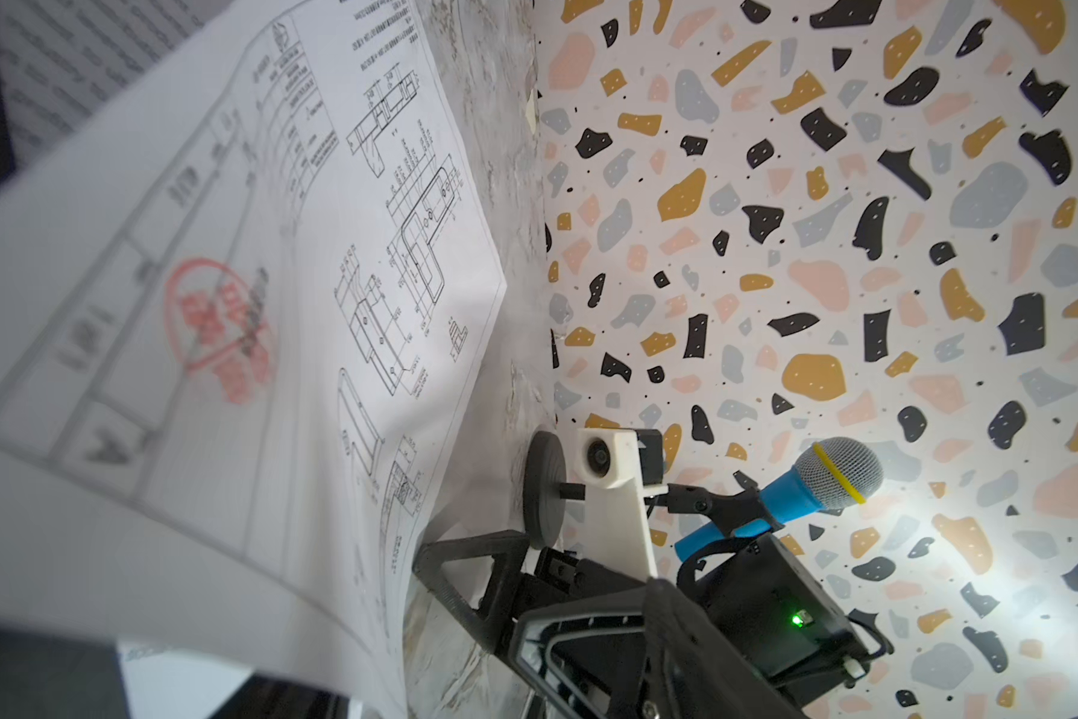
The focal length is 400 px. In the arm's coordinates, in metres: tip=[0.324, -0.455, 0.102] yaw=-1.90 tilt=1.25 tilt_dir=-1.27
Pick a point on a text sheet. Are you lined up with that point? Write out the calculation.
Text sheet: at (75, 52)
Spot straight below the gripper: (245, 568)
Offset right in the image ≈ -0.051 m
Offset up in the image ≈ 0.120 m
Image right, in the arm's axes = (cos(yaw), sin(yaw)) = (cos(-1.90), sin(-1.90)) = (-0.323, -0.946)
Image up, in the arm's axes = (-sin(yaw), cos(yaw)) = (0.946, -0.323)
Move = offset right × image right + offset up × image up = -0.051 × (-0.323, -0.946) + 0.120 × (0.946, -0.323) = (0.130, 0.009) m
Target = tip + move = (0.324, -0.455) + (0.130, 0.009) = (0.454, -0.446) m
Length of the move = √(0.130² + 0.009²) = 0.130 m
Lined up (within 0.02 m)? 0.130 ≥ 0.02, so no
